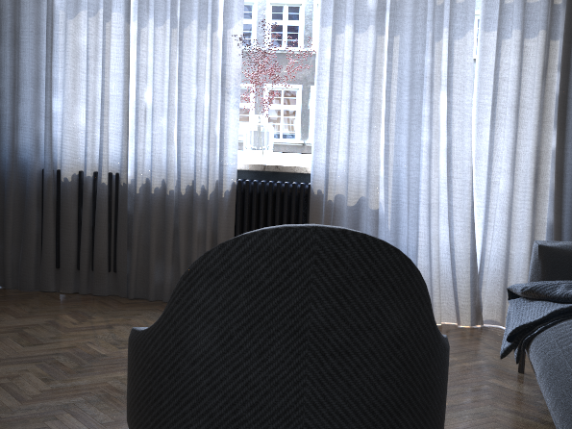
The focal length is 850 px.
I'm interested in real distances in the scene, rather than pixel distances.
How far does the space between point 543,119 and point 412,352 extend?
133 inches

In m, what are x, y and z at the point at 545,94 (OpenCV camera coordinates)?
(1.40, -0.64, 4.56)

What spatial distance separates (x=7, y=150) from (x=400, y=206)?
2.37m

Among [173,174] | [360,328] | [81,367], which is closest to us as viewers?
[360,328]

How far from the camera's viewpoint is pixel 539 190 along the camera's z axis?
460 cm

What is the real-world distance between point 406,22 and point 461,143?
2.41 feet

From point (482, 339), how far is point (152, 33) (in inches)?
99.9

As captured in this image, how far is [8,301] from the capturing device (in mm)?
4883

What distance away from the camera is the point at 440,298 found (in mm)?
4746

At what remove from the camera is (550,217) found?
183 inches

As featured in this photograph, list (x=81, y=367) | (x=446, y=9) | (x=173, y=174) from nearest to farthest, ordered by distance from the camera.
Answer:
(x=81, y=367), (x=446, y=9), (x=173, y=174)

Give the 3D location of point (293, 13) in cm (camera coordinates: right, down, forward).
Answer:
(5, -121, 522)

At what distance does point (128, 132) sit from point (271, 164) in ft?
2.79

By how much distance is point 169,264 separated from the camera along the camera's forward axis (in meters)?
5.03

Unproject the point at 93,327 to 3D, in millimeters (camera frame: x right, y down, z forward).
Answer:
(-959, 566, 4292)

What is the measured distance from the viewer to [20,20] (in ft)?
17.0

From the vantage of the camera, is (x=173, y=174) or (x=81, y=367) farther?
(x=173, y=174)

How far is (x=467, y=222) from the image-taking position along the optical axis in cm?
468

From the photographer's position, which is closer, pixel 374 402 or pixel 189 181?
pixel 374 402

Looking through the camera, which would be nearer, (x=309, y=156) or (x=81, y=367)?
(x=81, y=367)

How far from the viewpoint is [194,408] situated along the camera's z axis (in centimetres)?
147

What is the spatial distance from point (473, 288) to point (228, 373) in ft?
11.4

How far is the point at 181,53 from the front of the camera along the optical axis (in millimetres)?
4928
